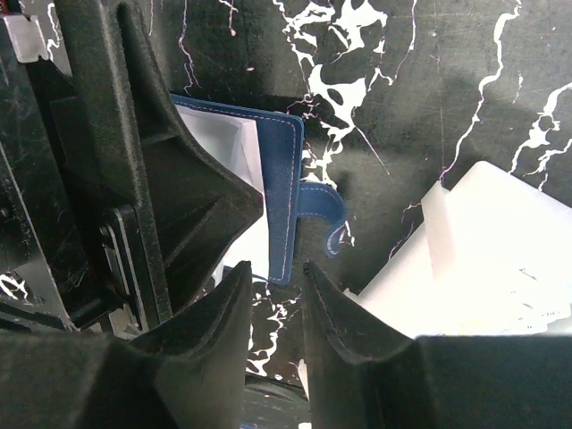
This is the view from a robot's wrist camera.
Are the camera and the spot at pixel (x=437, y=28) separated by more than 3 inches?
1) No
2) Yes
2)
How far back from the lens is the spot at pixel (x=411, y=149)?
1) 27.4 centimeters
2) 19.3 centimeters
2)
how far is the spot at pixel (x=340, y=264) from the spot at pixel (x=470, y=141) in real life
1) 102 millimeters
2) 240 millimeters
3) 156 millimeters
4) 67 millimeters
1)
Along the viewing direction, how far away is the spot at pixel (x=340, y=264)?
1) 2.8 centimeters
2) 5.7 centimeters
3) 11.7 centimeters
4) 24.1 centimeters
4)
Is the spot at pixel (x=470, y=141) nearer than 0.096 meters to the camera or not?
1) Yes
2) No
2)
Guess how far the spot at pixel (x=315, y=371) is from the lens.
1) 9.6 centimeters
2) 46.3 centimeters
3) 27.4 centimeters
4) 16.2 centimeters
1)
